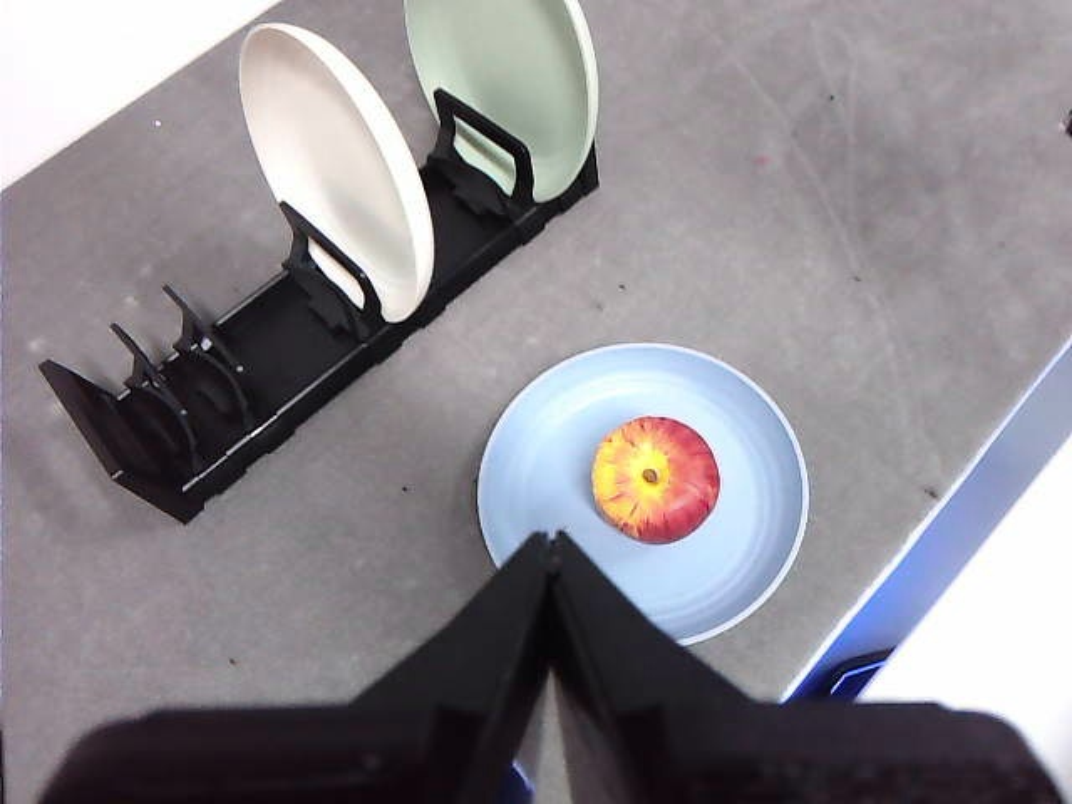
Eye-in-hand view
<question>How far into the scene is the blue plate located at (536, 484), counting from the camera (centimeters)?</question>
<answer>Roughly 49.2 centimeters.</answer>
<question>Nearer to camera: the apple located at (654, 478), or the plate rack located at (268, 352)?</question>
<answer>The apple.</answer>
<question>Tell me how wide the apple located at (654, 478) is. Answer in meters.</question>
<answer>Roughly 0.076 meters.</answer>
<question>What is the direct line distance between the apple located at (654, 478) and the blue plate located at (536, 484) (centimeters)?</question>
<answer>Roughly 7.9 centimeters.</answer>
